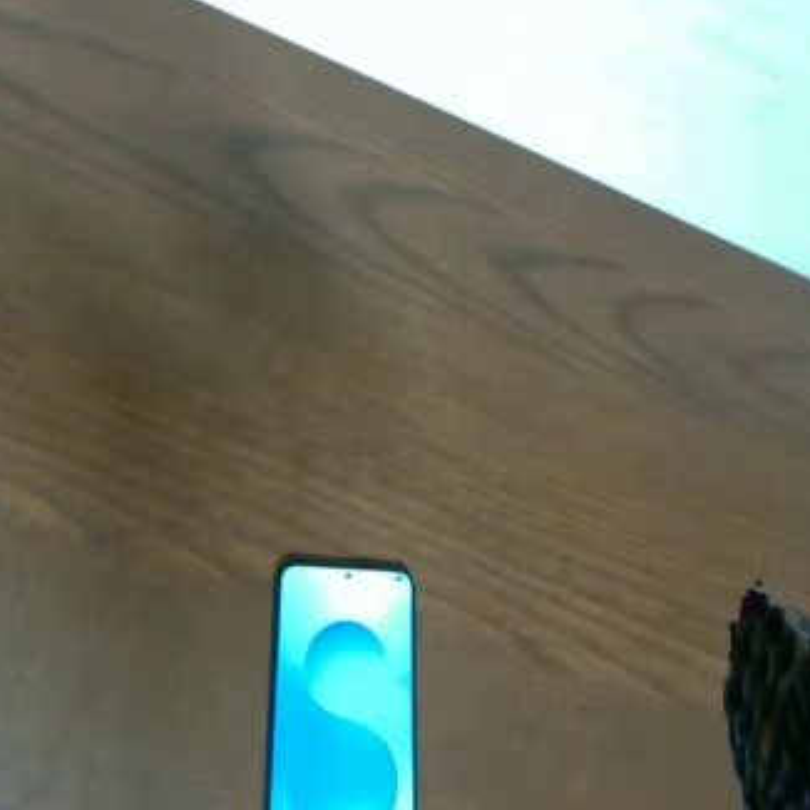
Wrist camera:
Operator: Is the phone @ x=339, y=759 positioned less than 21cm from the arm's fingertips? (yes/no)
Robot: no
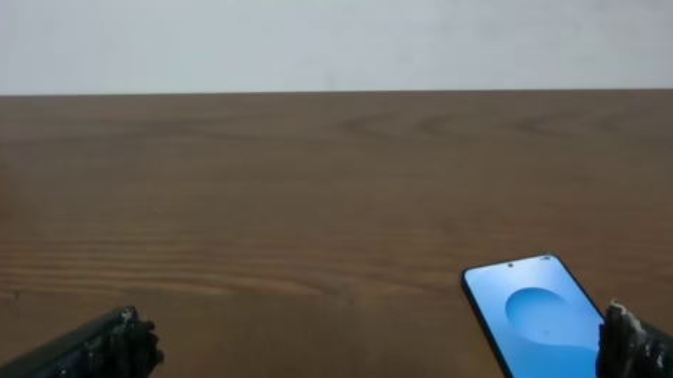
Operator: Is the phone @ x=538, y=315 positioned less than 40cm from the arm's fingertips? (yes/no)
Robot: yes
